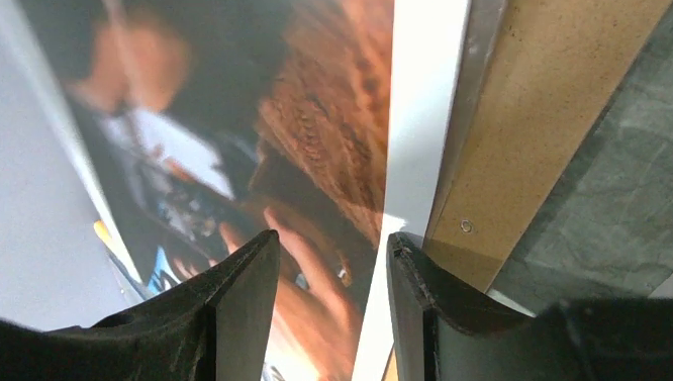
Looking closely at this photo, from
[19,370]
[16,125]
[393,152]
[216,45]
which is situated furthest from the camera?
[16,125]

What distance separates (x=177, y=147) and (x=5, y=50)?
373 millimetres

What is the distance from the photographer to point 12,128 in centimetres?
50.4

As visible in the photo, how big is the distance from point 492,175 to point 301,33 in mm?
71

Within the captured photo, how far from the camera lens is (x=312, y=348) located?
244 mm

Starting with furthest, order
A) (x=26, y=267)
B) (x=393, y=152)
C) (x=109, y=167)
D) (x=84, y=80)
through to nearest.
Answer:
(x=26, y=267) → (x=109, y=167) → (x=84, y=80) → (x=393, y=152)

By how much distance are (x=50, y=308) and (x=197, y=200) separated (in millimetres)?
558

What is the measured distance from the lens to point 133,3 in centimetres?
19.3

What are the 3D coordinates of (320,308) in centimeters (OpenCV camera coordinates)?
(-0.7, 5.8, 21.5)

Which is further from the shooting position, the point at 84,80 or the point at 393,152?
the point at 84,80

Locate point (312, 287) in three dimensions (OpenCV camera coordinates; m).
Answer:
(-0.011, 0.046, 0.211)

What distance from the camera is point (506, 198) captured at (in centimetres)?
11.5

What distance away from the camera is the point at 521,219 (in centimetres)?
11.5

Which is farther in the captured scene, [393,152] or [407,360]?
[393,152]

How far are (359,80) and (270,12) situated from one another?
39mm

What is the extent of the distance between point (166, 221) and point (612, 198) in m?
0.274

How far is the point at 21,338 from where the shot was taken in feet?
0.127

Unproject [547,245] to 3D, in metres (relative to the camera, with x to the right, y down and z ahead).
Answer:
(0.056, 0.014, 0.114)

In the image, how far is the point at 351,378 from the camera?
22.9 cm

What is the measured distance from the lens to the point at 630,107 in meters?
0.086

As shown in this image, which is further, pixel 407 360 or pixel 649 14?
pixel 407 360

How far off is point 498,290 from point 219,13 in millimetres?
133

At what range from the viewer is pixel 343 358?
0.224m
